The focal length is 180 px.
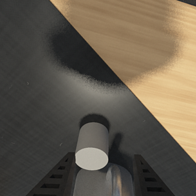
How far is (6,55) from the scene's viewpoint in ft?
0.552

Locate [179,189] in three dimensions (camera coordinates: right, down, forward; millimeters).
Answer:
(119, 134, 263)

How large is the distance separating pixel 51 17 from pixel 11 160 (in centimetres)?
18.9

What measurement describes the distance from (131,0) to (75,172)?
216mm

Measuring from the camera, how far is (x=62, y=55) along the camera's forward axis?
165 millimetres

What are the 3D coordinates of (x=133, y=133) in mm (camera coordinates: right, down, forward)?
(41, 41, 210)

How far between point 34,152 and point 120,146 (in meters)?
0.107

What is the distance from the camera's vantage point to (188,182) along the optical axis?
0.253 metres

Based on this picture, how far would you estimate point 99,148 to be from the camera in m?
0.174

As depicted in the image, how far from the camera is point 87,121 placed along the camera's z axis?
8.02 inches

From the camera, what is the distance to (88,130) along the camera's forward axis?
19.4 centimetres

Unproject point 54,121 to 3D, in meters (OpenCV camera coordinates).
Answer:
(-0.047, 0.025, 0.206)

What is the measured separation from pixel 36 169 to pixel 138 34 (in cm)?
21.3

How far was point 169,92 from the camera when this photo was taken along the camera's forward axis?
0.592 feet

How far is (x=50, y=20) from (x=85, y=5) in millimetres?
30

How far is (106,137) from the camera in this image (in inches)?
7.71

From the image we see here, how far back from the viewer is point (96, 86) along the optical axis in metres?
0.180
